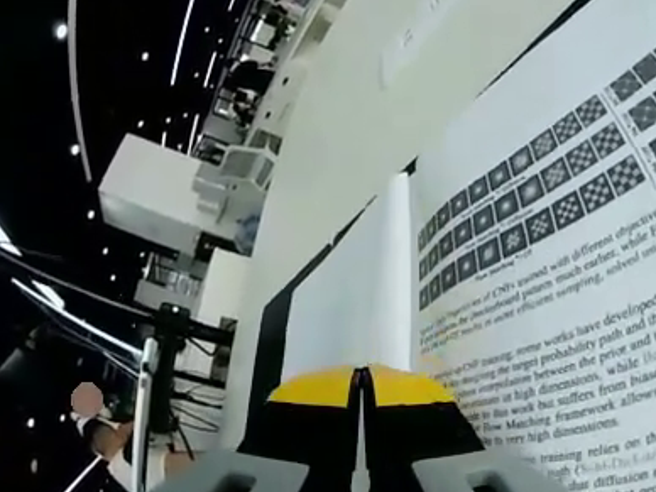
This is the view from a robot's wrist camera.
[INFO] depth margin pixel <213, 139> over the printed page at <609, 242>: 487.0 cm
[INFO] sensor-to-pixel <430, 328> distance: 11.8 cm
[INFO] direct distance pixel <594, 225>–the printed page at <609, 242>: 0.7 cm
